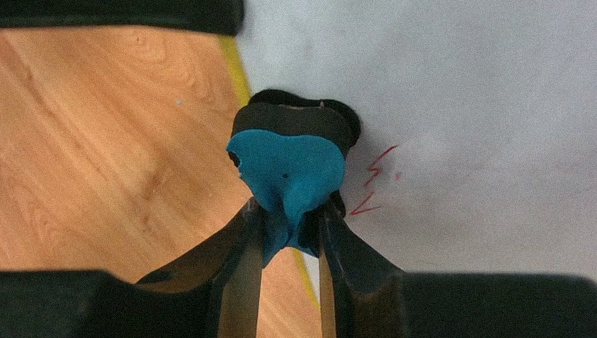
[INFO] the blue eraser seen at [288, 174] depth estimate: 11.5 cm
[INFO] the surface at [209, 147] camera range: 33.2 cm
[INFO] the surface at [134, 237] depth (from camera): 34.8 cm
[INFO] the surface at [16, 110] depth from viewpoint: 41.4 cm
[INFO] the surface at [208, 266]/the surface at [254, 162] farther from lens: the surface at [254, 162]
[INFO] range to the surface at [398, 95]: 10.5 cm
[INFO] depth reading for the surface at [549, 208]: 11.6 cm
